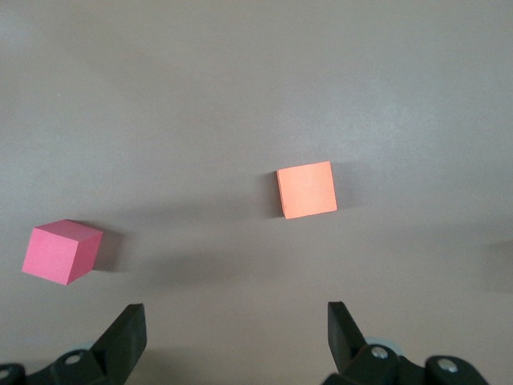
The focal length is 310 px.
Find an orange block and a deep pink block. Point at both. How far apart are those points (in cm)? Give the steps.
Orange block: pixel (307, 190), depth ≈ 36.5 cm
Deep pink block: pixel (62, 246), depth ≈ 37.9 cm
Difference in the image plane ≈ 30.7 cm
Depth difference = 37.9 − 36.5 = 1.4 cm
Straight-line distance = √(difference in the image plane² + depth difference²) = √(30.7² + 1.4²) = 30.7 cm
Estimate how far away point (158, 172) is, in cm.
42.9
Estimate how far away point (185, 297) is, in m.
0.441
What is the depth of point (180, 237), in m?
0.435
